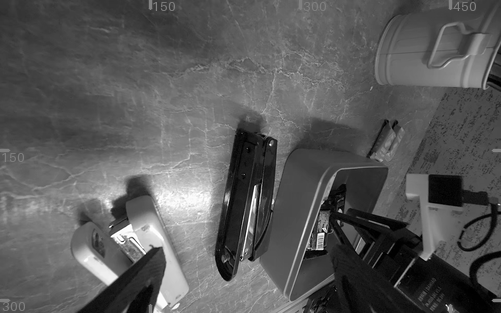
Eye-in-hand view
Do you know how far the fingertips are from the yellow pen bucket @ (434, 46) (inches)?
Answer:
12.0 inches
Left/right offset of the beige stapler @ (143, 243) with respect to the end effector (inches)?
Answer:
2.9 inches left
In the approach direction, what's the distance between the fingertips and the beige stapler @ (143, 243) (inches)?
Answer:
0.9 inches
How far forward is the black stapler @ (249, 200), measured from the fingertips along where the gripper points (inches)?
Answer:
2.9 inches
